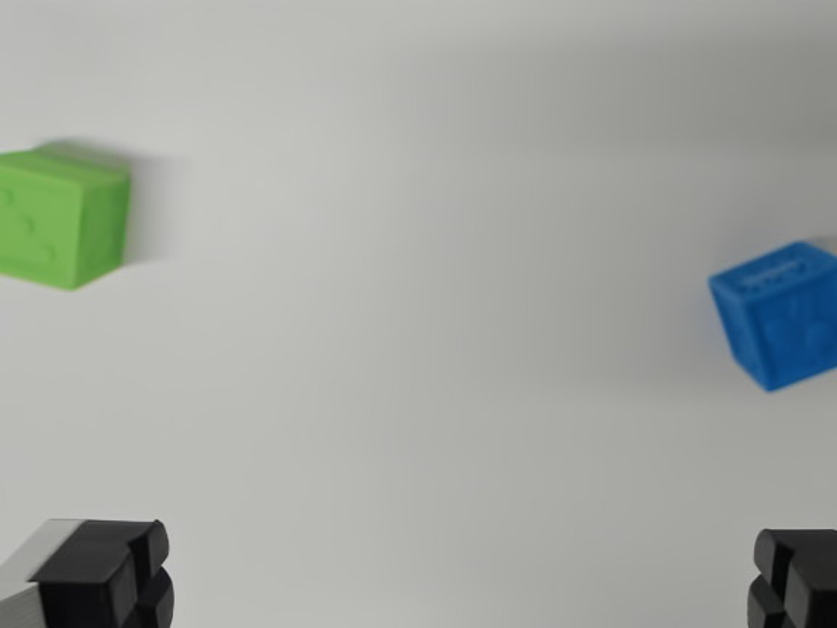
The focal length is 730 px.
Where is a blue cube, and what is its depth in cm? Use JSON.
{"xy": [789, 314], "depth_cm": 37.9}
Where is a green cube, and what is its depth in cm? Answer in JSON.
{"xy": [58, 218], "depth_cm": 35.6}
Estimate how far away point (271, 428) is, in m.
0.447
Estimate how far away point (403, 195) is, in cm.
40.5
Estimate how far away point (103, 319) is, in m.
0.425
